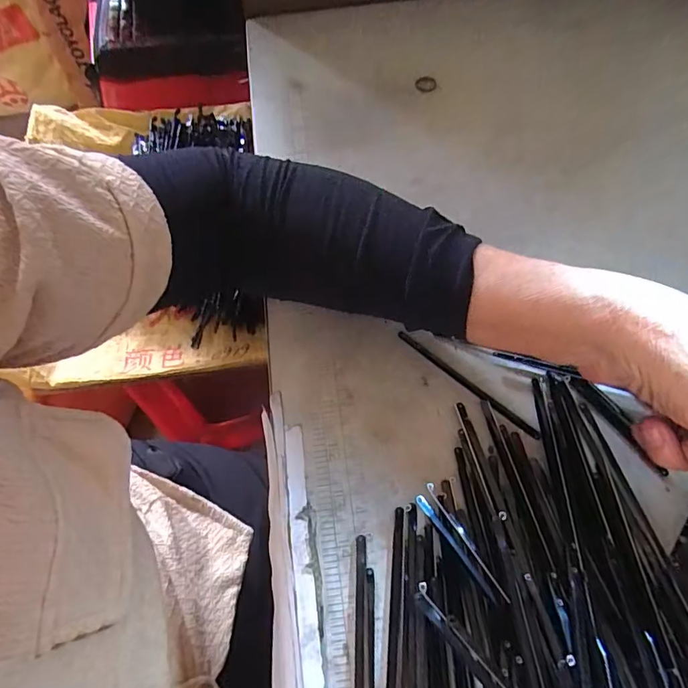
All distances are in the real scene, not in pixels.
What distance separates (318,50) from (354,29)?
5.3 cm

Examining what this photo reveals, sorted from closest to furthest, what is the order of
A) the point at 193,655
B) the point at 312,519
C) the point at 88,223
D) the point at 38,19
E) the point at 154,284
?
1. the point at 88,223
2. the point at 154,284
3. the point at 312,519
4. the point at 193,655
5. the point at 38,19

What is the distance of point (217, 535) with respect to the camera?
0.355 meters

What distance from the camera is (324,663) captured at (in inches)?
8.62

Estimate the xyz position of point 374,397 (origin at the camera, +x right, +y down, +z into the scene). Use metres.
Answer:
(0.018, 0.032, 0.276)

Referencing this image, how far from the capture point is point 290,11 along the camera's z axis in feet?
1.478

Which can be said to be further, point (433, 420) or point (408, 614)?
point (433, 420)

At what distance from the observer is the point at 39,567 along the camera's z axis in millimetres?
175

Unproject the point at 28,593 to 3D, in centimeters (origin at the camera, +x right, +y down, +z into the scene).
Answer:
(-11.6, 9.2, 17.1)

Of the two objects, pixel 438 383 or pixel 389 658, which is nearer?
pixel 389 658

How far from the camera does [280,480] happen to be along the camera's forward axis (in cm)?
25.5

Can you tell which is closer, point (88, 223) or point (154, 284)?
point (88, 223)

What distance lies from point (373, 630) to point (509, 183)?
0.316 metres

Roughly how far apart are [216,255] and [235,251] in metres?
0.013

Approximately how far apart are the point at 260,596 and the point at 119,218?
30.6 cm

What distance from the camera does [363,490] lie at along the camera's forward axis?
0.830 ft

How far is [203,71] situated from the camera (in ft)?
2.460

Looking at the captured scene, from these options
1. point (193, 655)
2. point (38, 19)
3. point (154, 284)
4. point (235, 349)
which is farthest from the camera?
point (38, 19)

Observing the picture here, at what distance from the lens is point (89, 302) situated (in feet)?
0.627

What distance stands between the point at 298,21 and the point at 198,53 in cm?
34.4

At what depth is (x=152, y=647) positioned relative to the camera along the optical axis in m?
0.217

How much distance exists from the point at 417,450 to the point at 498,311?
0.306 ft

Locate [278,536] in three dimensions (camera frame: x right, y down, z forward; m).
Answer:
(-0.034, 0.099, 0.239)
